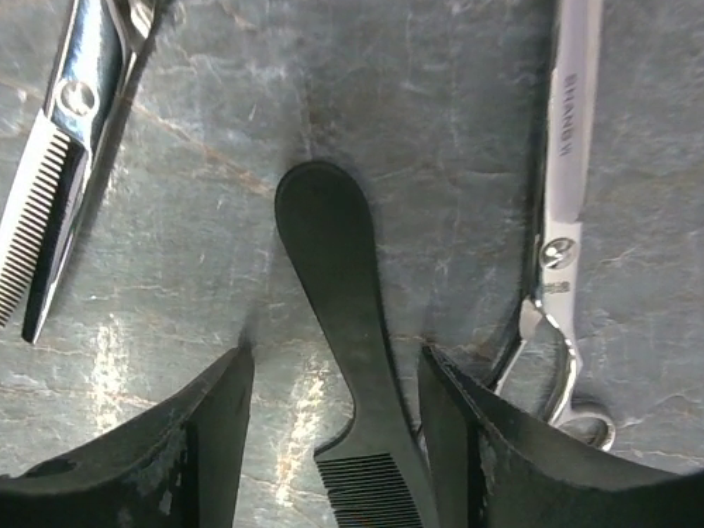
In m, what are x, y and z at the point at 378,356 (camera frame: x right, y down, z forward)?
(0.007, 0.026, 0.150)

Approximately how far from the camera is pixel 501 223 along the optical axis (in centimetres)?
13.0

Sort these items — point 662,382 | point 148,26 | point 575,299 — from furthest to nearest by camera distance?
point 662,382 → point 575,299 → point 148,26

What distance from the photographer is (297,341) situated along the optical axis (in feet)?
0.48

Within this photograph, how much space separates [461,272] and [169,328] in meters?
0.08

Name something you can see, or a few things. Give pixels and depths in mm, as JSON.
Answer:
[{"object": "thinning scissors", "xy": [65, 172], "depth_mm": 119}, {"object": "plain scissors", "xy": [569, 156], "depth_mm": 118}, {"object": "grey tabletop", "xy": [318, 44], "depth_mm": 110}, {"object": "black comb", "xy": [332, 269], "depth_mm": 136}]

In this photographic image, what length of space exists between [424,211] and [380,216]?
0.033ft

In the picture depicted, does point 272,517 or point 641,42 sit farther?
point 272,517

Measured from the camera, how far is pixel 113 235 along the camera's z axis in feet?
0.43

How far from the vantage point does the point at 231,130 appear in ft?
0.39

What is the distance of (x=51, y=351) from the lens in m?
0.15

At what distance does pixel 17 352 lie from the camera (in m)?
0.15

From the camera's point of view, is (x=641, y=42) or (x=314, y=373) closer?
(x=641, y=42)

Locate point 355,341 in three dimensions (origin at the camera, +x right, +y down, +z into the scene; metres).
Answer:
(0.001, 0.021, 0.148)

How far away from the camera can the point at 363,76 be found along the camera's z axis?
11.3cm

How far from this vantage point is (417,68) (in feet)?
0.37

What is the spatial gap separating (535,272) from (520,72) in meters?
0.05

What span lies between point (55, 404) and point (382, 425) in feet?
0.32
